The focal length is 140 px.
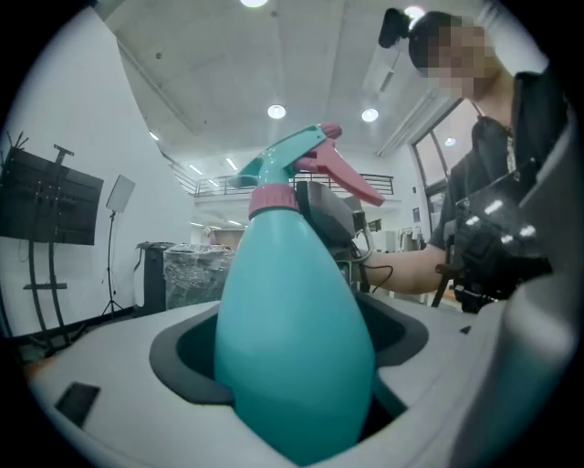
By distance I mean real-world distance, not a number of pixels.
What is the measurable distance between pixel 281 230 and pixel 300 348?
48mm

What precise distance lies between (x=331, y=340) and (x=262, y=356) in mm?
25

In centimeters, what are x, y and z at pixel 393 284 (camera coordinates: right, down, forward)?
(20.1, 10.5, 23.0)

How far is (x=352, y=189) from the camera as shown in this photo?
101mm

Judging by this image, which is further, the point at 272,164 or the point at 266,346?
the point at 272,164

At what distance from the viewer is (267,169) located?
3.97 inches

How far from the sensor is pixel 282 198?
79 mm

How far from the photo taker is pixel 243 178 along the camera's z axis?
123mm

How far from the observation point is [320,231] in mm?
110

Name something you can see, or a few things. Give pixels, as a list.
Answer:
- pink trigger (351, 183)

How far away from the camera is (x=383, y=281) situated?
23.1 cm

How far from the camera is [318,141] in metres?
0.118

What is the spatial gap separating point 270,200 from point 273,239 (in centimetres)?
2.8

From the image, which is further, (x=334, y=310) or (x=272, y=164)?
(x=272, y=164)

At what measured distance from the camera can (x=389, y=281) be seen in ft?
0.761

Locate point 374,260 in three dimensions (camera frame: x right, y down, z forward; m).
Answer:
(0.160, 0.055, 0.246)

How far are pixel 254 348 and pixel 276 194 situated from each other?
0.076 m
